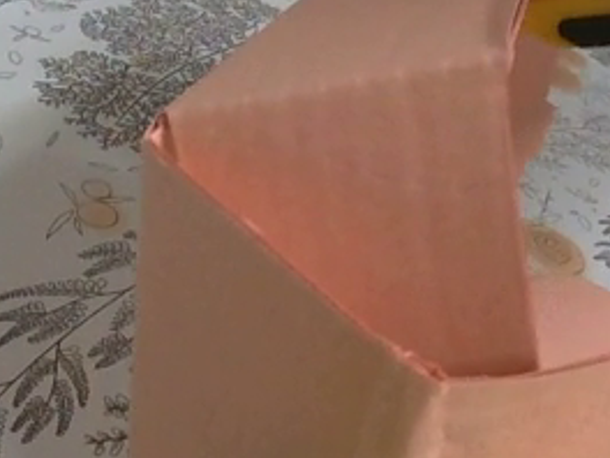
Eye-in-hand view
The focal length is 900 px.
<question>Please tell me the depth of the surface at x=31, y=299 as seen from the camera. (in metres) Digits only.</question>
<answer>0.210</answer>
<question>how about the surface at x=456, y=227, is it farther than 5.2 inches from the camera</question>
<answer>no</answer>
